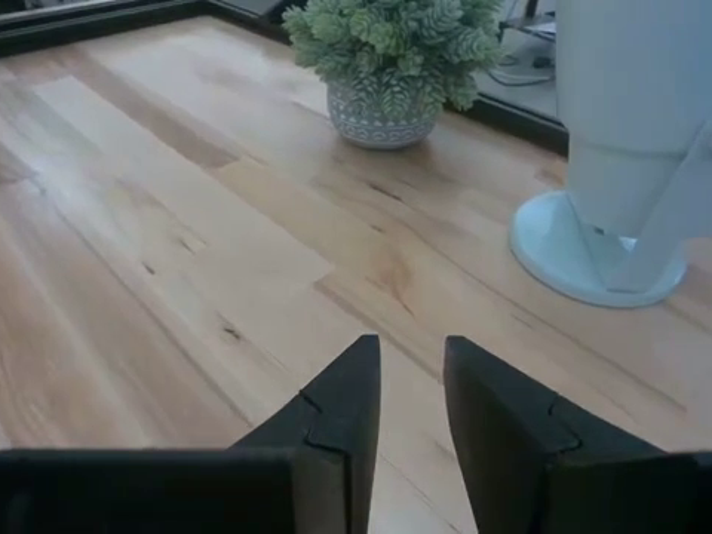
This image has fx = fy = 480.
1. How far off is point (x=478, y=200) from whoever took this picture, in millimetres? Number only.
343
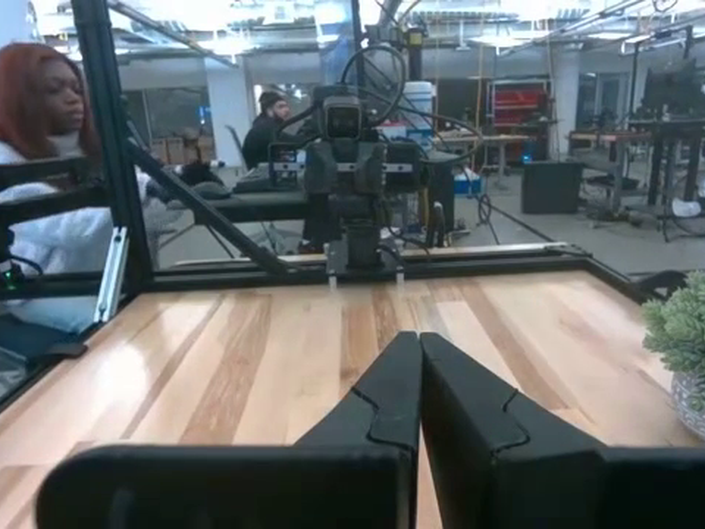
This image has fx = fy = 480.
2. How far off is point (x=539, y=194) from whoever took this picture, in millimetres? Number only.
3829
